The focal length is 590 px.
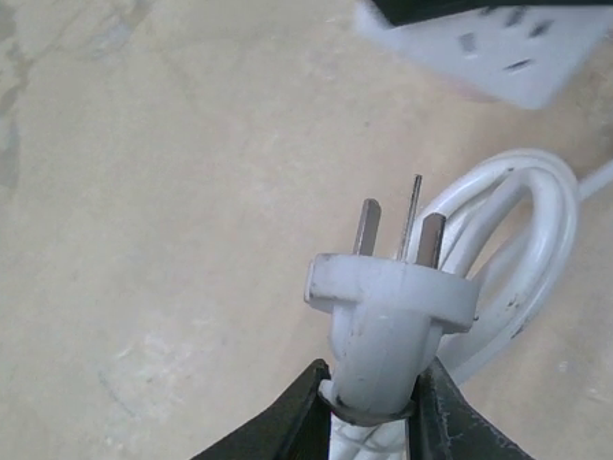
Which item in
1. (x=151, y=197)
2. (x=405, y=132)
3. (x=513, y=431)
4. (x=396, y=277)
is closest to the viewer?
(x=396, y=277)

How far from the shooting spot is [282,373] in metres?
0.269

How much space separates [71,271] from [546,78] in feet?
0.774

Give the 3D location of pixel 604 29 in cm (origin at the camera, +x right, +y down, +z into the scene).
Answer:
(6.4, -4.4, 12.1)

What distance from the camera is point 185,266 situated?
0.284m

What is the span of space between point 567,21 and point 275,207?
0.569 ft

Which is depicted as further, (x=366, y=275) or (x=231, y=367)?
(x=231, y=367)

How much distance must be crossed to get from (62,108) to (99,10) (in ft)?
0.165

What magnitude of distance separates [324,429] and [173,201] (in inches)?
7.55

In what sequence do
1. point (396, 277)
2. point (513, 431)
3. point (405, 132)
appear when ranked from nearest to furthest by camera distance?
point (396, 277) → point (513, 431) → point (405, 132)

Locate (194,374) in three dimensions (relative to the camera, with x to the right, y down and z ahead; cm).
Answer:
(-5.0, 6.6, 27.8)

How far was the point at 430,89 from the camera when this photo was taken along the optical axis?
26.7cm

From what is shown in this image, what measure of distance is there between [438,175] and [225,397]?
0.140m

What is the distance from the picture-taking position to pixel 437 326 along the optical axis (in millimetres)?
113

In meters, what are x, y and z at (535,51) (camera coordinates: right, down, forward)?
(0.054, -0.043, 0.135)

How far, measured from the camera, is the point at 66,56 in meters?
0.309

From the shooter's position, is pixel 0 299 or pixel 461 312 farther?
pixel 0 299

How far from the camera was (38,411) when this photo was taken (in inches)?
11.54

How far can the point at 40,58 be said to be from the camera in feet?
1.022

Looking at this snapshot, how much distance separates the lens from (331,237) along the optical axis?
0.270 meters

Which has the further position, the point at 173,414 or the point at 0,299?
the point at 0,299

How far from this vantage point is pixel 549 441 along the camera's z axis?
23.9cm

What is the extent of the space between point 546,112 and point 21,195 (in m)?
0.249
